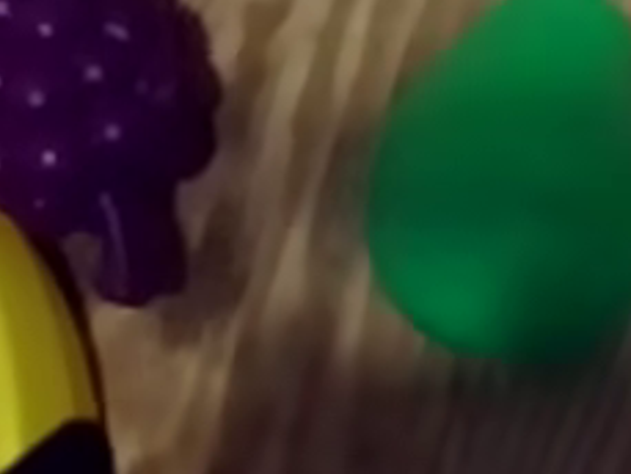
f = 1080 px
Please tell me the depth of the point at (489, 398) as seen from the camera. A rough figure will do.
24 centimeters
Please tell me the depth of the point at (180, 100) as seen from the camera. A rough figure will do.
24 centimeters
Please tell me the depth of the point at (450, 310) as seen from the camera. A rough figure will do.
19 centimeters
